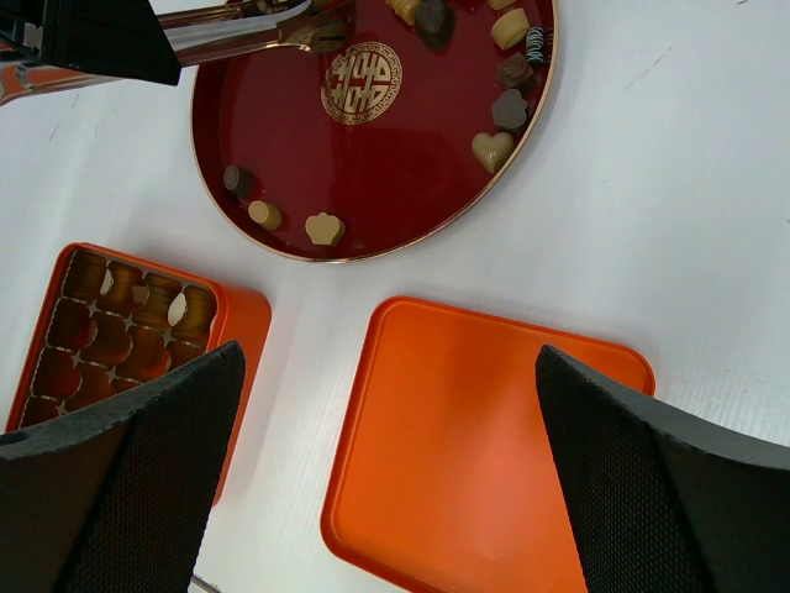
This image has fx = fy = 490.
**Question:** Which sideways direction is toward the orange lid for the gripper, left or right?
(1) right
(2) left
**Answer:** 1

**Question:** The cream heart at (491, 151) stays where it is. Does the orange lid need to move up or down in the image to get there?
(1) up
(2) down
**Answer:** 1

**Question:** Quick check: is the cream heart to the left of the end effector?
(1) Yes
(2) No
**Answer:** 2

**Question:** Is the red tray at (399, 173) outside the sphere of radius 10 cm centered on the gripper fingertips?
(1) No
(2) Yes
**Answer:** 2

